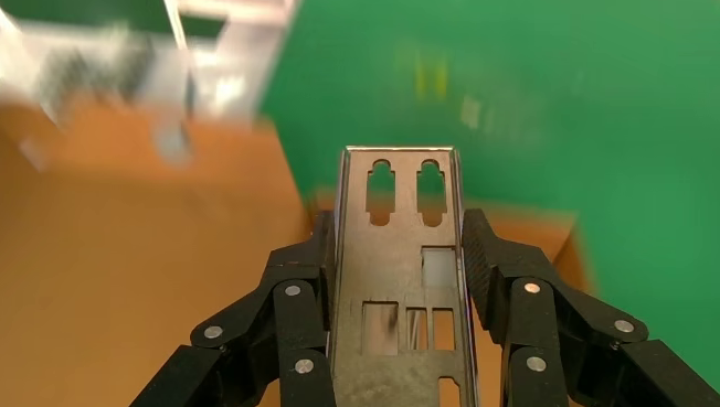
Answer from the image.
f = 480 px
Estimate the distance between the camera and the spot at (692, 186).
The camera is 40.4 cm from the spot at (692, 186).
please estimate depth for the spot at (612, 205)
It's roughly 38.9 cm from the lens.
From where the camera is, is the spot at (718, 53) the more distant one compared to the spot at (614, 221)? True or false?
true
Tell me how far into the scene the spot at (537, 14) sits, measured from the camera.
Its depth is about 57.3 cm.
i need the depth for the spot at (180, 57)
The depth is 66.5 cm.
How far apart, point to point, are the spot at (528, 162) and the spot at (180, 57)?
The distance is about 49.2 cm.
